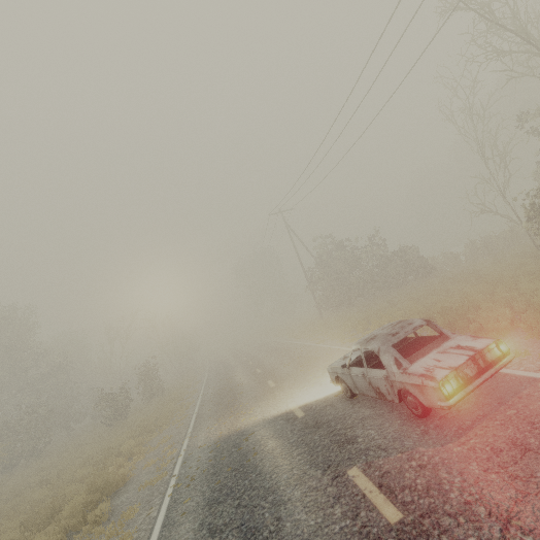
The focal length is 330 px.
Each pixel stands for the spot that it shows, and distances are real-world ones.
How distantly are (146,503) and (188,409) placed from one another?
1060 cm

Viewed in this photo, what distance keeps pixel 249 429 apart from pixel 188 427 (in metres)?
6.14

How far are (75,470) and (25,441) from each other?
13.6m

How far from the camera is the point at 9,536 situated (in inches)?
405

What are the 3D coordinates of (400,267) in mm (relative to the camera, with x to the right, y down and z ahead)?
(11002, -220, 27022)

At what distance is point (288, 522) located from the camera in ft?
16.3

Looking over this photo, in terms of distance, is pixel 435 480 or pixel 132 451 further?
pixel 132 451

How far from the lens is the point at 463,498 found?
12.5 feet

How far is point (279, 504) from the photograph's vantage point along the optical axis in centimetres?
551

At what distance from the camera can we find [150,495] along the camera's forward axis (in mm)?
9397

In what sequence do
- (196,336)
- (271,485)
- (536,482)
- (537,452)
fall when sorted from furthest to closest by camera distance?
(196,336), (271,485), (537,452), (536,482)

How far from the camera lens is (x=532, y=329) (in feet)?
26.0

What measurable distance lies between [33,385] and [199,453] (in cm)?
2776

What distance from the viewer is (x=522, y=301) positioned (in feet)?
32.3

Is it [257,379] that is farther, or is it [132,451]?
[257,379]

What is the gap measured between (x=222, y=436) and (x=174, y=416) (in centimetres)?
949

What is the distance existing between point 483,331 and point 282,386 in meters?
7.23

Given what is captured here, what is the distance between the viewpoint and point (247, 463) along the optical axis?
7.68m

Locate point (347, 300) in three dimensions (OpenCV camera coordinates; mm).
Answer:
(7216, 2760, 29966)

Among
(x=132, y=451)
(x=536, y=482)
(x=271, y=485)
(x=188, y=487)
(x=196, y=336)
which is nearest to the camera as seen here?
(x=536, y=482)

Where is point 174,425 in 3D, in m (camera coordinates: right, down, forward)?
(-4.58, 7.55, 16.93)
